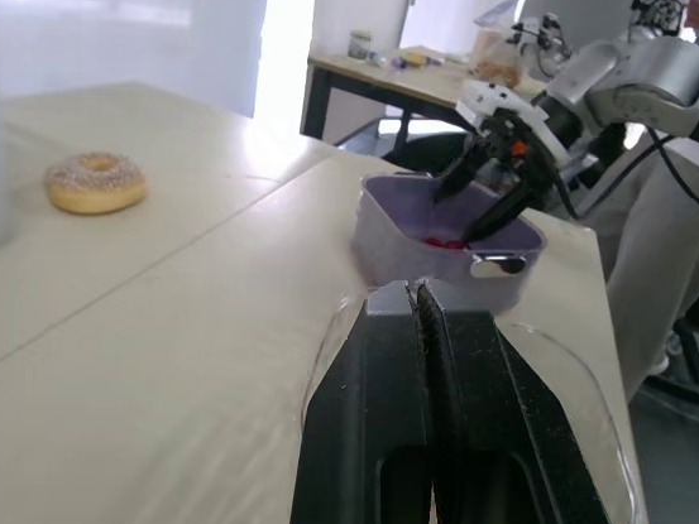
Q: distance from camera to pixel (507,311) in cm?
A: 44.4 centimetres.
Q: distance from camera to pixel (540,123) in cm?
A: 39.0 centimetres.
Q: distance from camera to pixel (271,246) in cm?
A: 47.6 centimetres.
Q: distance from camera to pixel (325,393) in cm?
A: 6.7 centimetres.
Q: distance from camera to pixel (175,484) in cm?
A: 25.5 centimetres.
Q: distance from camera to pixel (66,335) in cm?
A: 32.9 centimetres.
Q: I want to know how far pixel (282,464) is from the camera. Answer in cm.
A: 27.6 centimetres.
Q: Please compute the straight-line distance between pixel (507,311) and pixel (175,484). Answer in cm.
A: 30.7 centimetres.
